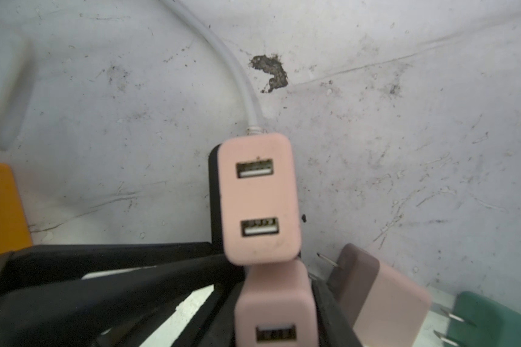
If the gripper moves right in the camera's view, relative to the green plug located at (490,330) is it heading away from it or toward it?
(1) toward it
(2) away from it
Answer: 1
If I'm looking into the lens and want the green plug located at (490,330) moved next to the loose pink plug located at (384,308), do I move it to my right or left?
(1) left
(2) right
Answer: 2
